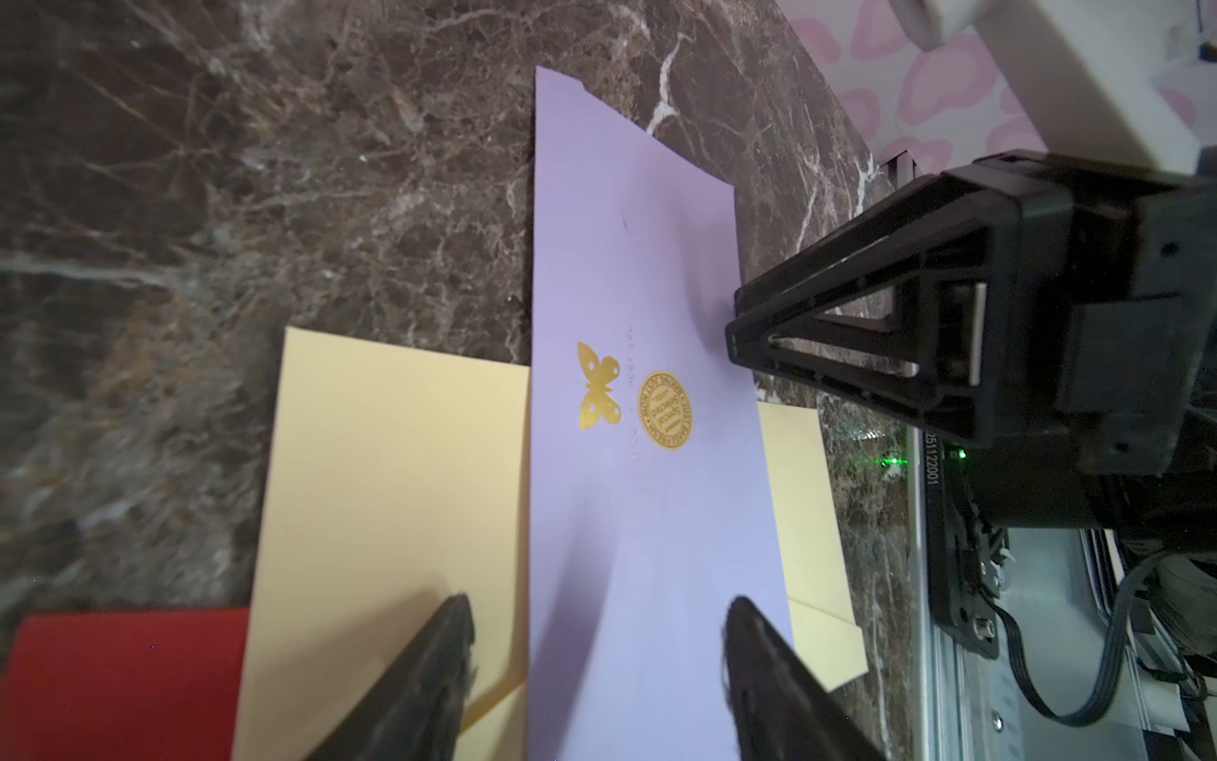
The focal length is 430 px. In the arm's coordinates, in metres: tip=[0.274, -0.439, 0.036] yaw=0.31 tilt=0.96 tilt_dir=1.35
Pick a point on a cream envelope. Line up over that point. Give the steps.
Cream envelope: at (395, 511)
Spot straight below the gripper: (554, 609)
Error right in the image: about -0.041 m
Error up in the image: about 0.023 m
Image right, in the arm's axes = (cos(yaw), sin(yaw)) = (cos(0.31), sin(0.31)) = (0.952, 0.305)
Image up, in the arm's axes = (-sin(yaw), cos(yaw)) = (-0.305, 0.952)
Move = error right * image right + error up * image up = -0.041 * (0.952, 0.305) + 0.023 * (-0.305, 0.952) = (-0.046, 0.009) m
New position = tip + move = (0.274, -0.439) + (-0.046, 0.009) = (0.228, -0.430) m
Length of the move = sqrt((-0.046)^2 + 0.009^2) = 0.047 m
Lined up to begin with (within 0.02 m)? 0.047 >= 0.02, so no
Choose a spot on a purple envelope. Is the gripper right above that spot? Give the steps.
Purple envelope: at (653, 537)
Spot straight below the gripper: (554, 609)
Error right in the image: about 0.036 m
Error up in the image: about 0.016 m
Image right, in the arm's axes = (cos(yaw), sin(yaw)) = (cos(0.31), sin(0.31)) = (0.952, 0.305)
Image up, in the arm's axes = (-sin(yaw), cos(yaw)) = (-0.305, 0.952)
Move = error right * image right + error up * image up = 0.036 * (0.952, 0.305) + 0.016 * (-0.305, 0.952) = (0.029, 0.026) m
New position = tip + move = (0.274, -0.439) + (0.029, 0.026) = (0.303, -0.413) m
Length of the move = sqrt(0.029^2 + 0.026^2) = 0.039 m
Lined up (within 0.02 m)? 0.039 >= 0.02, so no
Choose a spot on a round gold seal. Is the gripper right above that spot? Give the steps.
Round gold seal: at (665, 410)
Spot straight below the gripper: (554, 609)
Error right in the image: about 0.044 m
Error up in the image: about 0.056 m
Image right, in the arm's axes = (cos(yaw), sin(yaw)) = (cos(0.31), sin(0.31)) = (0.952, 0.305)
Image up, in the arm's axes = (-sin(yaw), cos(yaw)) = (-0.305, 0.952)
Move = error right * image right + error up * image up = 0.044 * (0.952, 0.305) + 0.056 * (-0.305, 0.952) = (0.025, 0.067) m
New position = tip + move = (0.274, -0.439) + (0.025, 0.067) = (0.299, -0.372) m
Length of the move = sqrt(0.025^2 + 0.067^2) = 0.072 m
Lined up (within 0.02 m)? 0.072 >= 0.02, so no
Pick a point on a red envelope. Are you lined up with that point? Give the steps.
Red envelope: at (116, 685)
Spot straight below the gripper: (554, 609)
Error right in the image: about -0.079 m
Error up in the image: about -0.004 m
Image right, in the arm's axes = (cos(yaw), sin(yaw)) = (cos(0.31), sin(0.31)) = (0.952, 0.305)
Image up, in the arm's axes = (-sin(yaw), cos(yaw)) = (-0.305, 0.952)
Move = error right * image right + error up * image up = -0.079 * (0.952, 0.305) + (-0.004) * (-0.305, 0.952) = (-0.074, -0.028) m
New position = tip + move = (0.274, -0.439) + (-0.074, -0.028) = (0.200, -0.467) m
Length of the move = sqrt((-0.074)^2 + (-0.028)^2) = 0.079 m
Lined up (within 0.02 m)? 0.079 >= 0.02, so no
